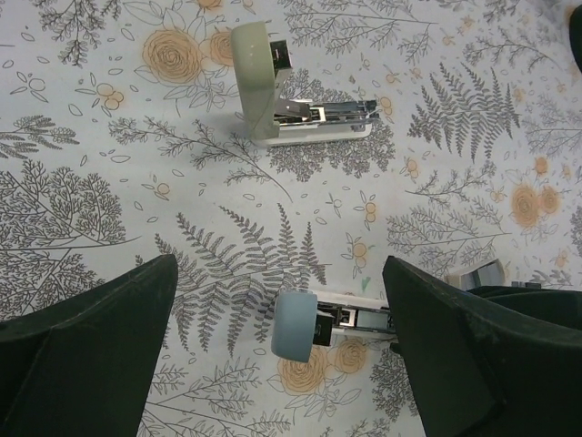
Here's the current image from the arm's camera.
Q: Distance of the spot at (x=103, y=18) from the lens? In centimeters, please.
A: Approx. 23 centimeters
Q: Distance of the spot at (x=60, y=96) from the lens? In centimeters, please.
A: Approx. 22 centimeters
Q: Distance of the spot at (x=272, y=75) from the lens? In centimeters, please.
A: Approx. 15 centimeters
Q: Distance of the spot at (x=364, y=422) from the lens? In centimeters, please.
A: Approx. 27 centimeters
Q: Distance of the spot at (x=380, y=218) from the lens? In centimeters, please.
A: Approx. 30 centimeters
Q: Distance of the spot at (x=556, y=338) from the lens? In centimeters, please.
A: Approx. 7 centimeters
